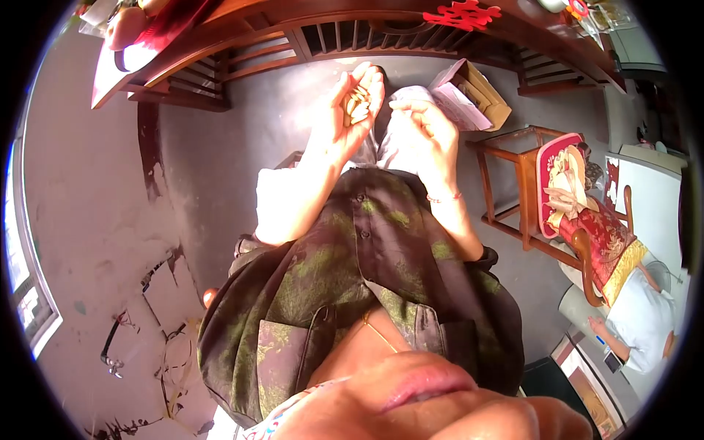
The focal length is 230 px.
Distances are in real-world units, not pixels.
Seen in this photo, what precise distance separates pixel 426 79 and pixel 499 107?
364 millimetres

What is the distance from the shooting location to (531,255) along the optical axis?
1.148 metres

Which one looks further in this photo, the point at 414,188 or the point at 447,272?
the point at 414,188

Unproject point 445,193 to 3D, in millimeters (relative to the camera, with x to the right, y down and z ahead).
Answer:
(125, -32, 285)

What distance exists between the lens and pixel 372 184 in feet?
1.218

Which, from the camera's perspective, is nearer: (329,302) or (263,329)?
(263,329)

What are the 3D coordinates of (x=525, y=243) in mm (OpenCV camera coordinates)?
(700, 108, 714)

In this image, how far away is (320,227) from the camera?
305 mm

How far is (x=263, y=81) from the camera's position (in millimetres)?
849

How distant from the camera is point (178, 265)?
964 mm

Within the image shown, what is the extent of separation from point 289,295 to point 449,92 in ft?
2.699

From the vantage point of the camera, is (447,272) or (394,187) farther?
(394,187)

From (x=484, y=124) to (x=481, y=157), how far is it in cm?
24.1

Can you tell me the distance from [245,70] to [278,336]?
3.590ft

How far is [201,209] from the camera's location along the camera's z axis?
1.007 metres

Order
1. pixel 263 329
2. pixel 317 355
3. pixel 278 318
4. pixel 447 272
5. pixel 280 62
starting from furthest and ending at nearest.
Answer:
pixel 280 62 > pixel 447 272 > pixel 278 318 > pixel 263 329 > pixel 317 355

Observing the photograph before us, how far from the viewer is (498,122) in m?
0.684

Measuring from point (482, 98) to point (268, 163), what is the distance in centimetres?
100.6

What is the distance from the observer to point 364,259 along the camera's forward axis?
0.878ft

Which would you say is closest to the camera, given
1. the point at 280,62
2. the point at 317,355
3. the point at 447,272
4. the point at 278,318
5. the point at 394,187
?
the point at 317,355

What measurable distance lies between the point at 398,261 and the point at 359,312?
8.3cm

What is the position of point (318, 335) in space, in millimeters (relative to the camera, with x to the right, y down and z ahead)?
(-29, 101, 173)

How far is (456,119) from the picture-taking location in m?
0.857
